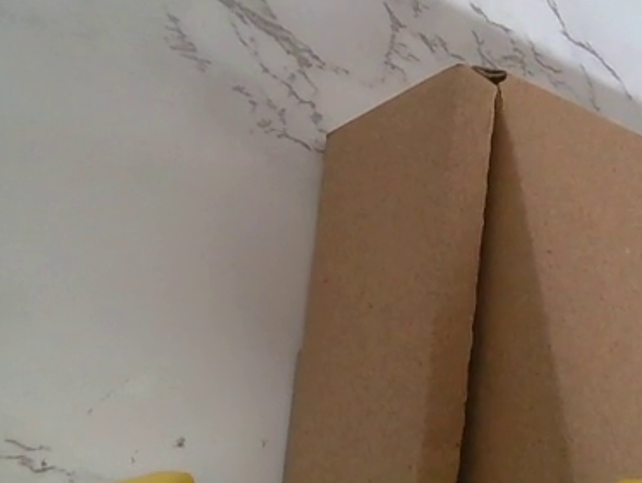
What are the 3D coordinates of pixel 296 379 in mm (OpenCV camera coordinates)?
(-5, 30, 148)

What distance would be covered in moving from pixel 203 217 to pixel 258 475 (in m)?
0.056

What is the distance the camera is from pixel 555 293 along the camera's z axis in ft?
0.360

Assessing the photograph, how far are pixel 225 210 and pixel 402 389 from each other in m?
0.056

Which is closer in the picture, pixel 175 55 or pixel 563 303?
pixel 563 303

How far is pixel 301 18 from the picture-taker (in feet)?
0.525

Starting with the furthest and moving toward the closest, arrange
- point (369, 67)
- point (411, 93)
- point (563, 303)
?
point (369, 67), point (411, 93), point (563, 303)

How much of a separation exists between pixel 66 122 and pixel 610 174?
0.103 m

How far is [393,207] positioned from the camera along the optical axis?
5.08 inches

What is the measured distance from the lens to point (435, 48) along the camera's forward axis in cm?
18.0

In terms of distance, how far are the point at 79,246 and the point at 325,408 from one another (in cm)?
5.6

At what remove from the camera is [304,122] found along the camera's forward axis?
157 millimetres

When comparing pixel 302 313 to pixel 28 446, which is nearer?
pixel 28 446

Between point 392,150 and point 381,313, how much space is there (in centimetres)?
3.3

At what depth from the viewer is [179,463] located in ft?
0.441

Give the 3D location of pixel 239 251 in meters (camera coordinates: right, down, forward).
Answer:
(-0.017, 0.002, 0.146)

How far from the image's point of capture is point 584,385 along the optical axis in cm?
10.5

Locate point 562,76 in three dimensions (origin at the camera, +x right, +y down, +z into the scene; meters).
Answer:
(0.074, -0.051, 0.204)

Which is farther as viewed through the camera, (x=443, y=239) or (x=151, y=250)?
(x=151, y=250)

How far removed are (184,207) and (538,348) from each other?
76mm

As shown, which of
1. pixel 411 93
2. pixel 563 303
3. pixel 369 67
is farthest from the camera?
pixel 369 67

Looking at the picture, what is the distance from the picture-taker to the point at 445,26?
18.2 cm

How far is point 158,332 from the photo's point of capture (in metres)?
0.136
